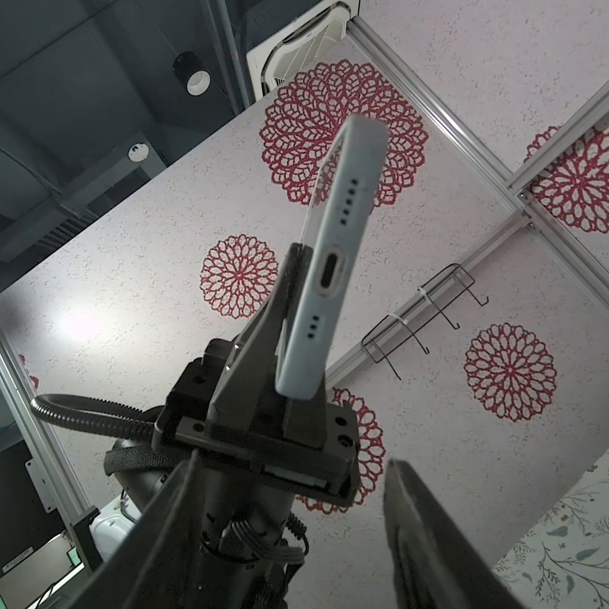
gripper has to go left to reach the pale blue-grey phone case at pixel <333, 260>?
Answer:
No.
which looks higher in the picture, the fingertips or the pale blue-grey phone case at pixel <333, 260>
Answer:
The pale blue-grey phone case at pixel <333, 260>.
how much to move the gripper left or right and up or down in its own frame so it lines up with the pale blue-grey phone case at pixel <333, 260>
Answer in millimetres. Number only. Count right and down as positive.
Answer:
(10, -50)
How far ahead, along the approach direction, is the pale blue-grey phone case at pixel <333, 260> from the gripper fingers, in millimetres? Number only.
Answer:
20
